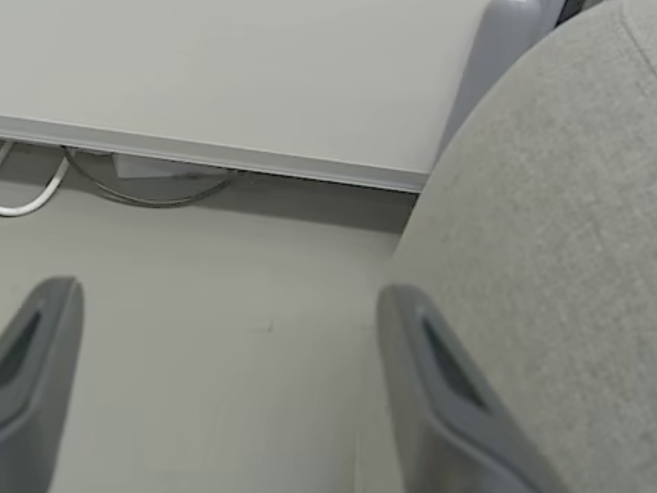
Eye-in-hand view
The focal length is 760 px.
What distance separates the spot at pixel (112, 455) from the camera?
18 inches

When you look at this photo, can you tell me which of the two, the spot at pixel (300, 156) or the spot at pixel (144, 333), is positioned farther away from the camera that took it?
The spot at pixel (300, 156)

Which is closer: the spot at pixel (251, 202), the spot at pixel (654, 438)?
The spot at pixel (654, 438)

